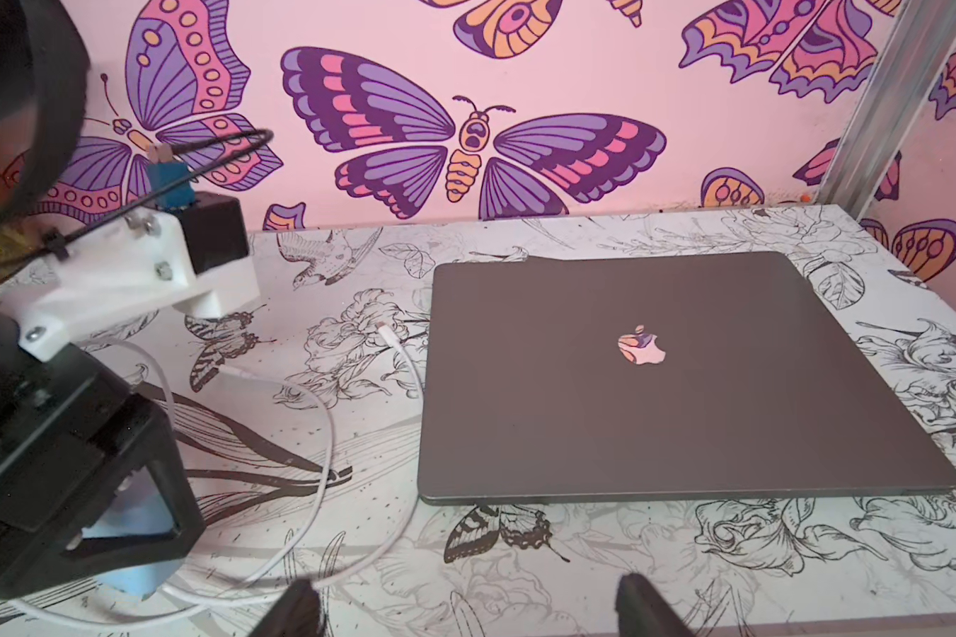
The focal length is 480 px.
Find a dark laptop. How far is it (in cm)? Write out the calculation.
Location: (678, 378)
Opposite edges: (426, 382), (876, 372)
Size in pixels = sqrt((876 - 426)^2 + (382 - 372)^2) = 450 px
Physical size: about 30.2 cm
Depth = focal length * physical size / size in pixels = 480 * 30.2 / 450 = 32.2 cm
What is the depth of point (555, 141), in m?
0.492
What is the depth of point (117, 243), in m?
0.182
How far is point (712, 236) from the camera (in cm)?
46.4
